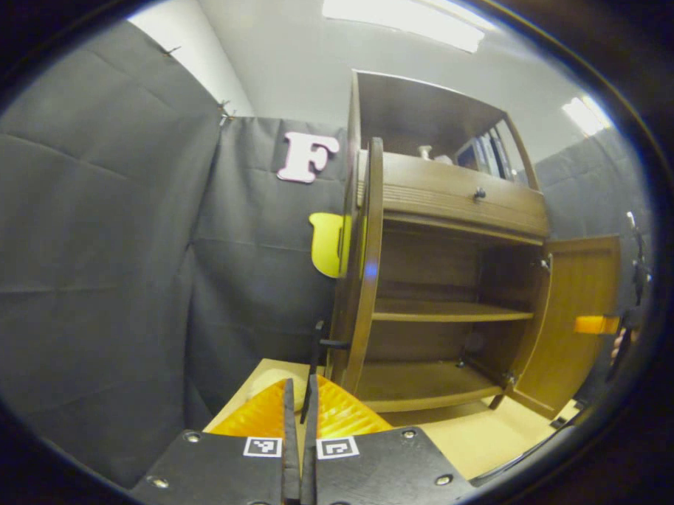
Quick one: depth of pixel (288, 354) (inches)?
Approximately 36.0 in.
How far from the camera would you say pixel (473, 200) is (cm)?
Estimated at 49.8 cm.
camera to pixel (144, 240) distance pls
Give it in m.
That's 0.542 m.
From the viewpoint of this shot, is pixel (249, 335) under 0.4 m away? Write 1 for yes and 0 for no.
0
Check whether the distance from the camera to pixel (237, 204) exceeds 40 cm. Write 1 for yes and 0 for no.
1
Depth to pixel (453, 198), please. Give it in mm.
About 493 mm from the camera.
